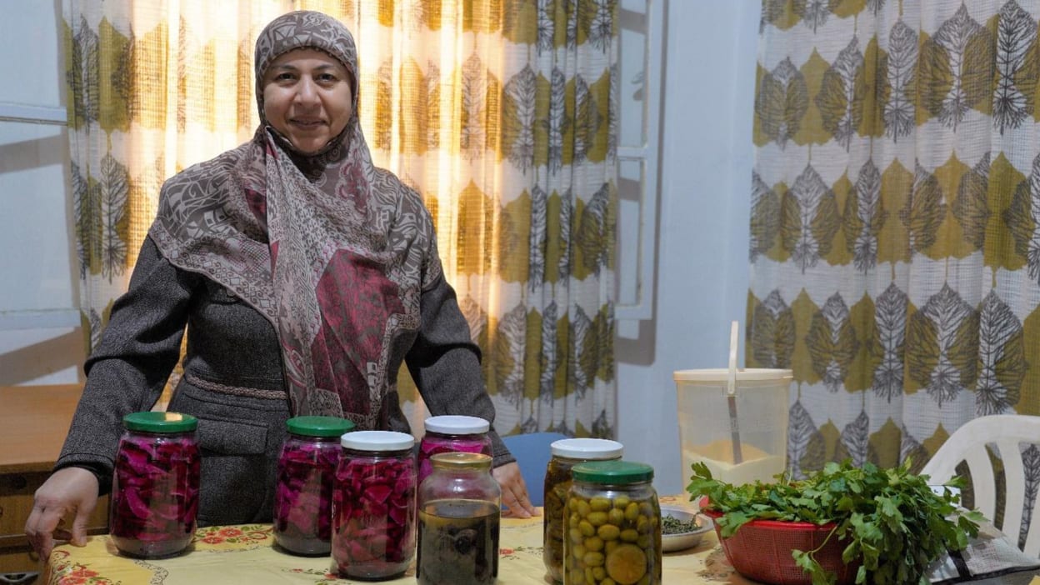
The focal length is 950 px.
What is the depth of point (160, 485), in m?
1.134
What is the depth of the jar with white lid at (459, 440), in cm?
120.2
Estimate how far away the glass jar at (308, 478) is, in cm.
116.5
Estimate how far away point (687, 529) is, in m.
1.282
